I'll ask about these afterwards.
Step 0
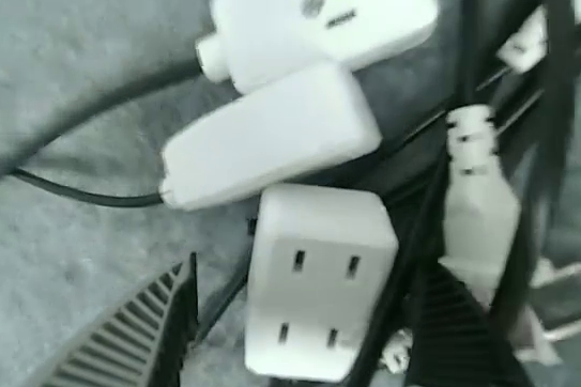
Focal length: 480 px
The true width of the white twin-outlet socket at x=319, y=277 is 3.3 cm.
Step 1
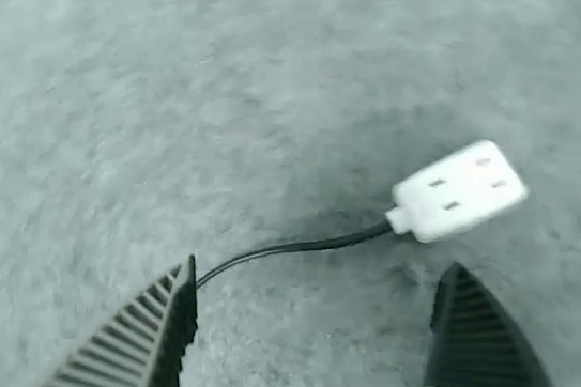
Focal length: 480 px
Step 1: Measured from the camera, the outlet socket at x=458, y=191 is 21.5 cm away.
